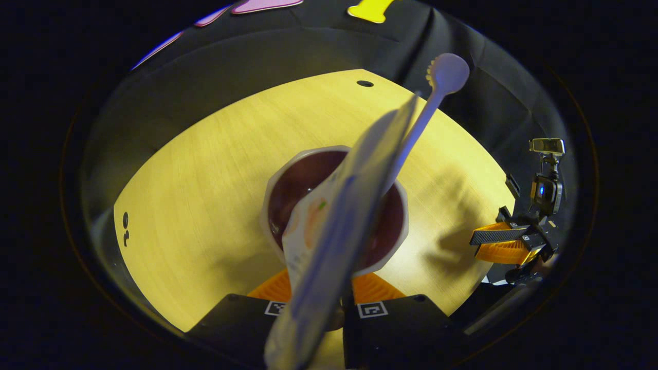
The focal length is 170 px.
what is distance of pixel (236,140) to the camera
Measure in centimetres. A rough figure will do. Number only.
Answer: 28
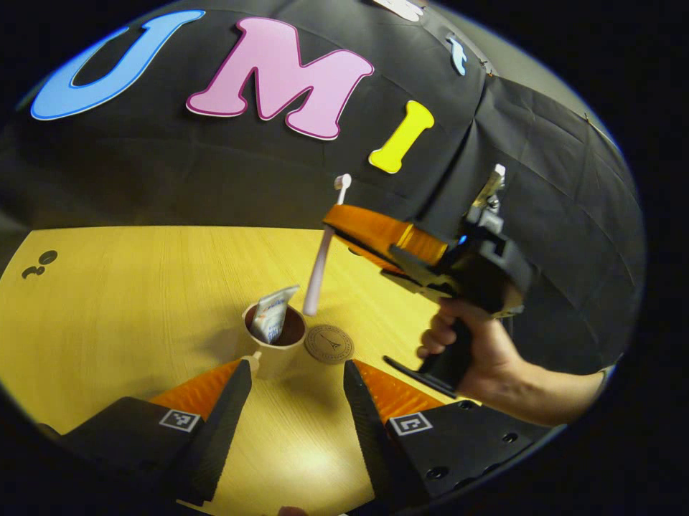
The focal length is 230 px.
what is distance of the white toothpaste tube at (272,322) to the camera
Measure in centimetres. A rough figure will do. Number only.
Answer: 23
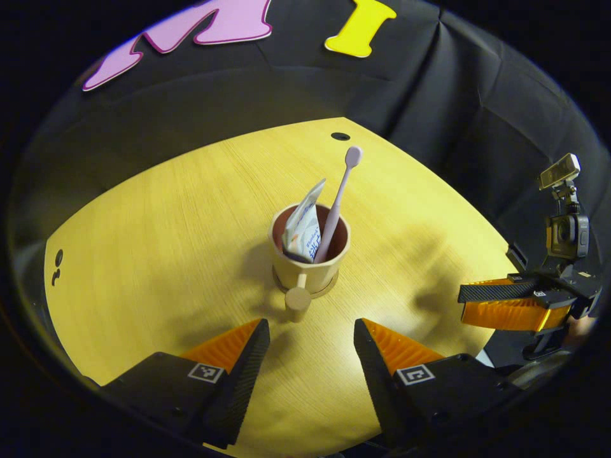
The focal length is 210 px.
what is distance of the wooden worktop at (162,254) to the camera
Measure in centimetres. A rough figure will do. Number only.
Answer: 26
